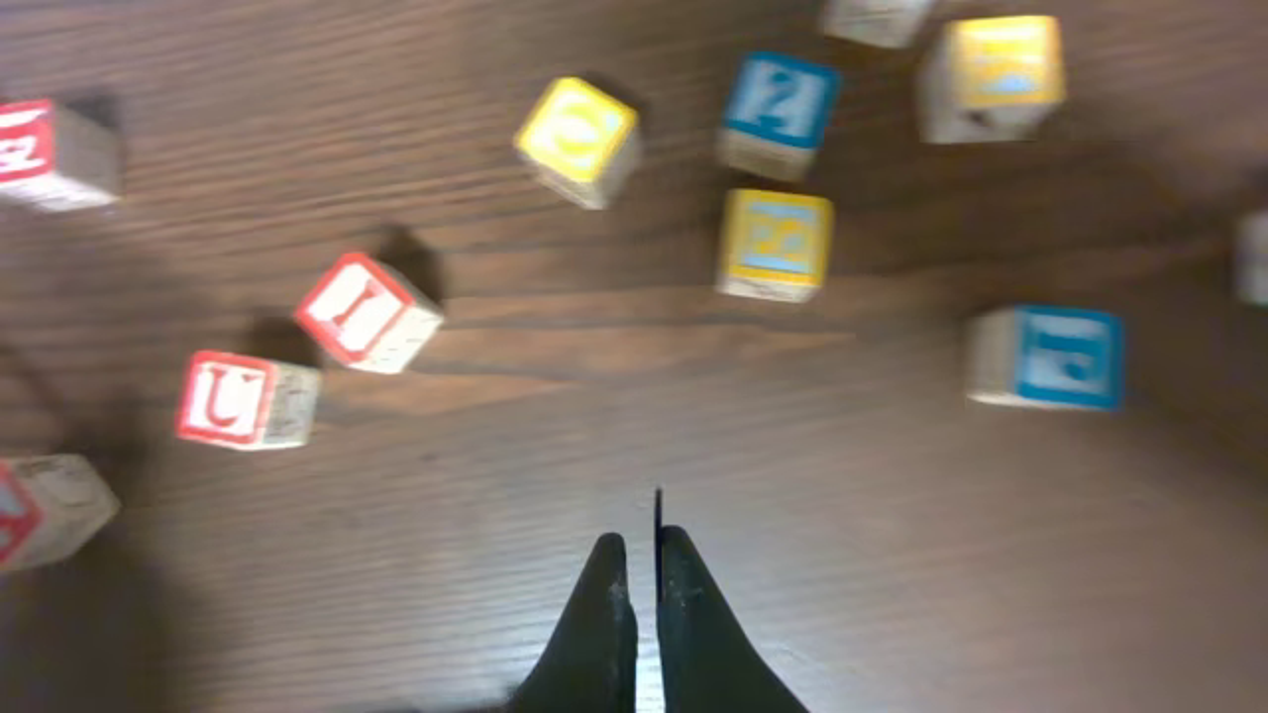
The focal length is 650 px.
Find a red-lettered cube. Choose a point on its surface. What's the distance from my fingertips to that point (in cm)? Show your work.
Where the fingertips would meet: at (626, 589), depth ~ 9.5 cm
Red-lettered cube: at (363, 313), depth ~ 21.6 cm
Forward = object depth - fingertip depth = 21.6 - 9.5 = 12.1 cm
Right of the fingertips ~ -8.9 cm
Down from the fingertips ~ -4.8 cm
Straight-line distance = sqrt(forward**2 + right**2 + down**2) = sqrt(12.1**2 + (-8.9)**2 + (-4.8)**2) = 15.8 cm
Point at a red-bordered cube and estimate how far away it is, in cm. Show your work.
Pixel: (60, 151)
Edges: (60, 107), (60, 210)
Size in the image = 210 - 107 = 103 px
Physical size ~ 4.0 cm
Distance from the camera = focal length * physical size / size in the image = 650 * 4.0 / 103 = 25.2 cm
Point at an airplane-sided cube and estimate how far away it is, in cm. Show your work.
Pixel: (1045, 349)
Edges: (1045, 407), (1048, 308)
Size in the image = sqrt((1048 - 1045)**2 + (407 - 308)**2) = 99 px
Physical size ~ 3.1 cm
Distance from the camera = focal length * physical size / size in the image = 650 * 3.1 / 99 = 20.4 cm
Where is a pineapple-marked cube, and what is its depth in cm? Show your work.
Pixel: (579, 141)
Edges: (534, 111), (629, 172)
Size in the image = sqrt((629 - 534)**2 + (172 - 111)**2) = 113 px
Physical size ~ 4.0 cm
Distance from the camera = focal length * physical size / size in the image = 650 * 4.0 / 113 = 23.0 cm
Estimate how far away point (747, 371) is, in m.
0.236
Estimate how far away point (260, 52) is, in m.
0.267
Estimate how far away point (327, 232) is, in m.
0.255
